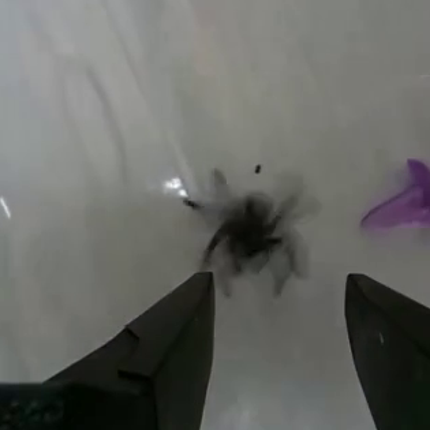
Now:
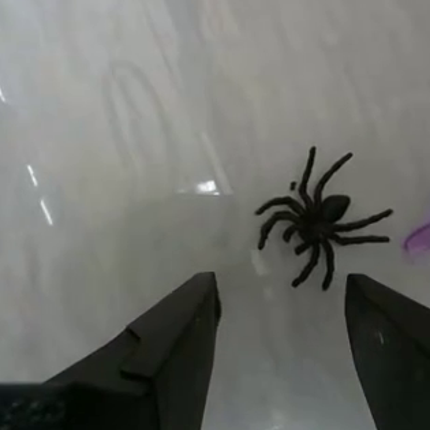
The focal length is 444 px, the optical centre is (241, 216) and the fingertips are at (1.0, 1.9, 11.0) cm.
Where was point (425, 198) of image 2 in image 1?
[380, 181]
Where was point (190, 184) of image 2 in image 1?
[157, 182]
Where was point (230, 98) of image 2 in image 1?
[192, 98]
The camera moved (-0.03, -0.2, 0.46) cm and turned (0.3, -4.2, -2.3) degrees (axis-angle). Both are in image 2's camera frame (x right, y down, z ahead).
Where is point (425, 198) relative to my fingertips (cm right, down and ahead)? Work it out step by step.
Same point in image 1: (380, 181)
Lens distortion: small
Without the rotation = (380, 181) rotated by (-0.3, 4.2, 2.3) degrees = (418, 189)
Disparity in y = 189 - 198 = -9 px, too small to triangulate
Estimated depth: about 11.3 cm
Right of the camera = (x - centre x) * depth / focal length = (425 - 241) * 11.3 / 444 = 4.7 cm
Down from the camera = (y - centre y) * depth / focal length = (198 - 216) * 11.3 / 444 = -0.5 cm
Offset = (right, down, depth) - fingertips = (4.7, -0.5, 11.3) - (1.0, 1.9, 11.0) = (3.7, -2.4, 0.3) cm
Between the fingers? no
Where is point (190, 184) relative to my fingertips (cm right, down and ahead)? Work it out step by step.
Same point in image 1: (157, 182)
Lens distortion: small
Without the rotation = (157, 182) rotated by (-0.3, 4.2, 2.3) degrees = (192, 182)
Disparity in x = 192 - 190 = 2 px, too small to triangulate
Estimated depth: about 10.6 cm
Right of the camera = (x - centre x) * depth / focal length = (190 - 241) * 10.6 / 444 = -1.2 cm
Down from the camera = (y - centre y) * depth / focal length = (184 - 216) * 10.6 / 444 = -0.8 cm
Offset = (right, down, depth) - fingertips = (-1.2, -0.8, 10.6) - (1.0, 1.9, 11.0) = (-2.2, -2.7, -0.4) cm
Between the fingers? no
